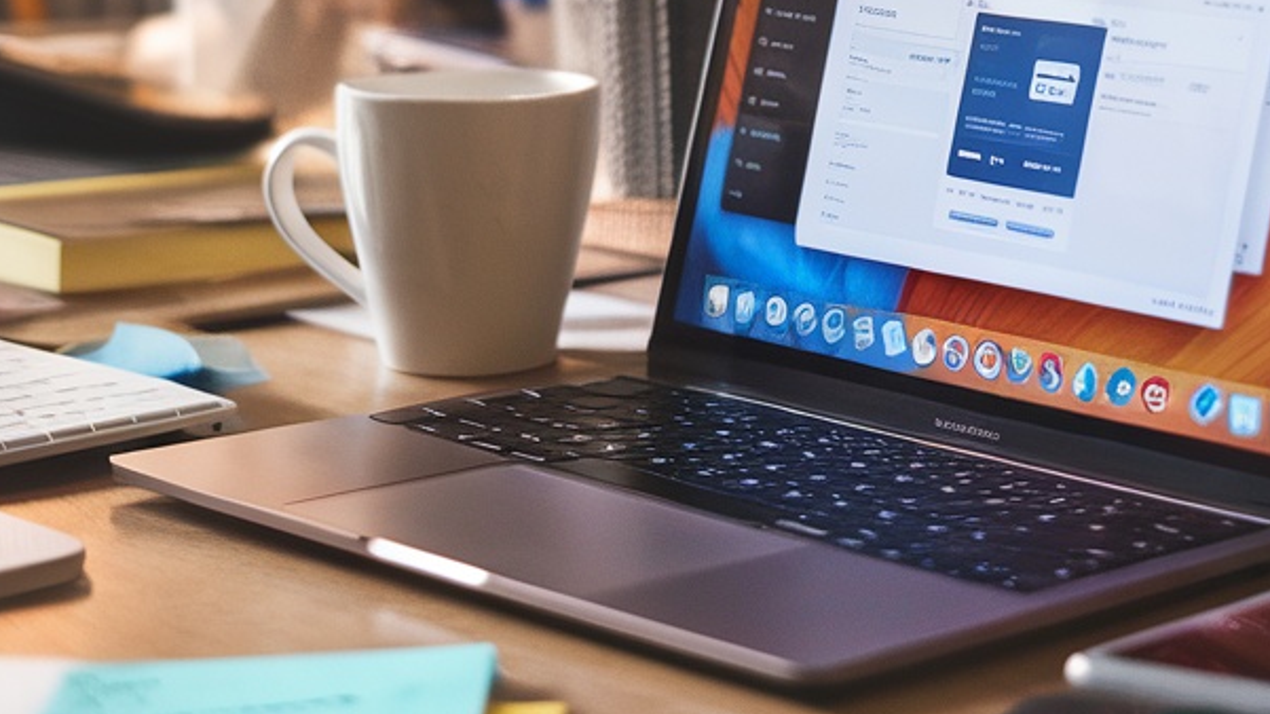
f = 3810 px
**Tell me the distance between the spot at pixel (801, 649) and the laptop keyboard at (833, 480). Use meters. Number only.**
0.144

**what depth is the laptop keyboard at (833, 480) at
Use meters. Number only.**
1.089

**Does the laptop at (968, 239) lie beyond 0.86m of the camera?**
Yep

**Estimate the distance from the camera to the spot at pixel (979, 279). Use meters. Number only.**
1.146

